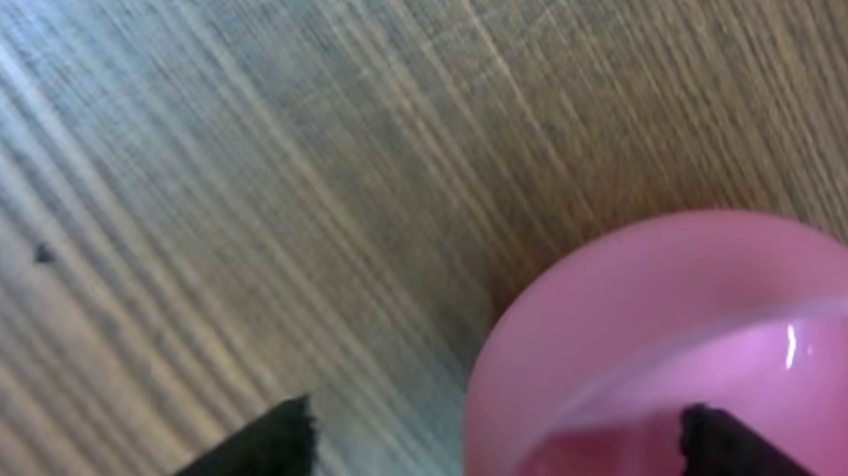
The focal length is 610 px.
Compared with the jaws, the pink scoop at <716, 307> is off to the right.
